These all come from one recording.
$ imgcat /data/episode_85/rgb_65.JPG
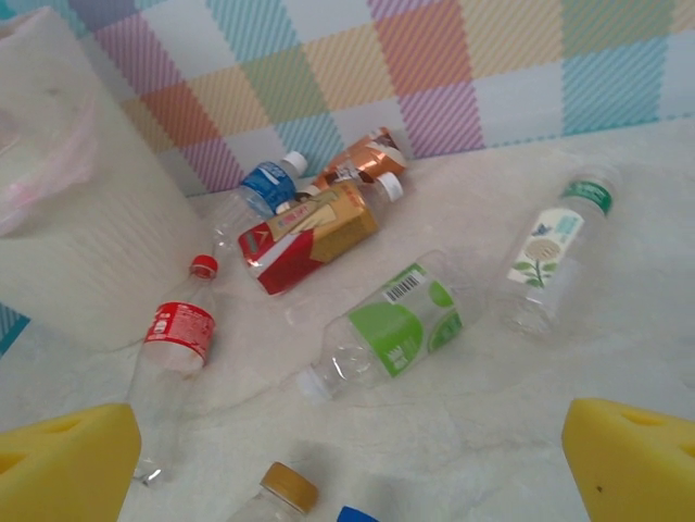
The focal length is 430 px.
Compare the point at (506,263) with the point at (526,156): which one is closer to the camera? The point at (506,263).
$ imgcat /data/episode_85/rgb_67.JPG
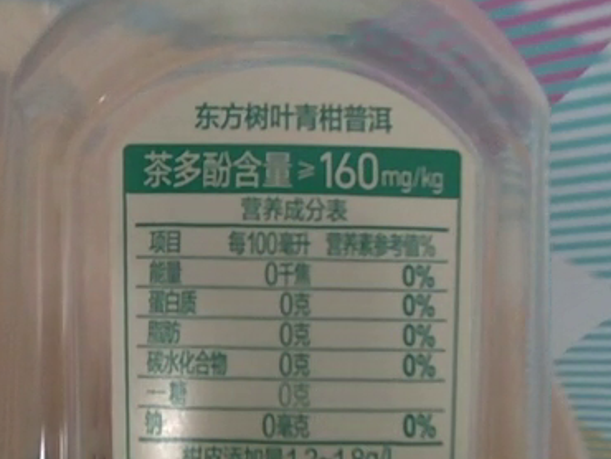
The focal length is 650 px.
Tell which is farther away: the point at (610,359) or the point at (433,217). The point at (610,359).
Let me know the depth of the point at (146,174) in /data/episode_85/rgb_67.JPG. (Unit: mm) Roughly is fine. 68 millimeters.
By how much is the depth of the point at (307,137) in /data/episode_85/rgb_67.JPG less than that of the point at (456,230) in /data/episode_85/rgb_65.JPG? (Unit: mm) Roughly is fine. 368 millimeters.
